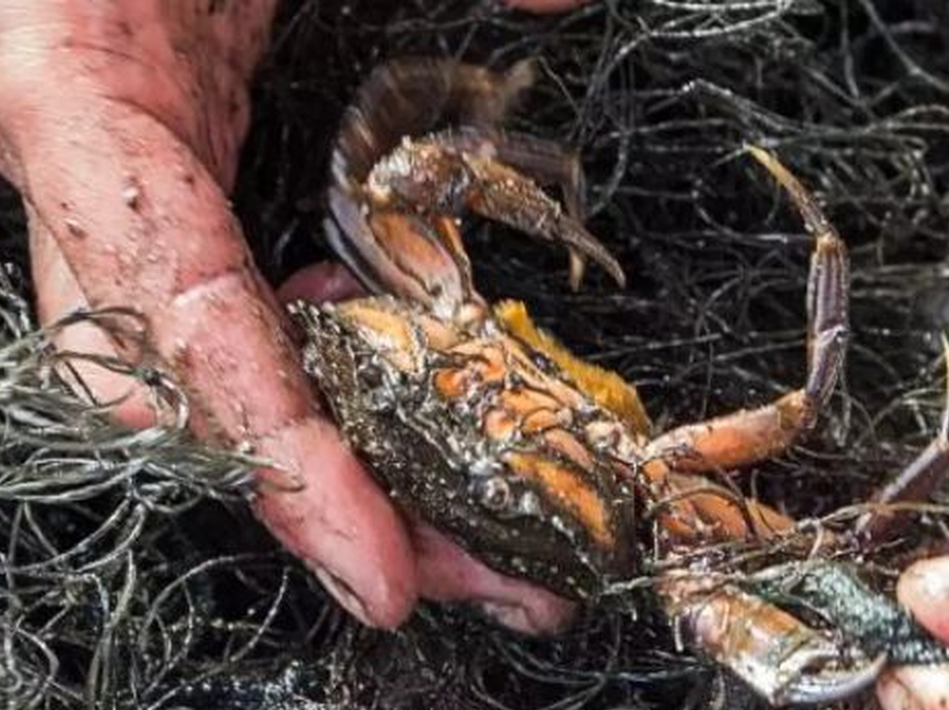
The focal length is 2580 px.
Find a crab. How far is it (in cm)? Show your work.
Pixel: (552, 406)
Opposite edges: (336, 159), (861, 690)
Size in the image = √((861 - 336)² + (690 - 159)²) = 747 px
Real size ≈ 9.4 cm
Distance from the camera = focal length × real size / size in the image = 2580 × 9.4 / 747 = 32.5 cm
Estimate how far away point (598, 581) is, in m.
0.32
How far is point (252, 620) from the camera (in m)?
0.35
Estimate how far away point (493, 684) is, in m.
0.35
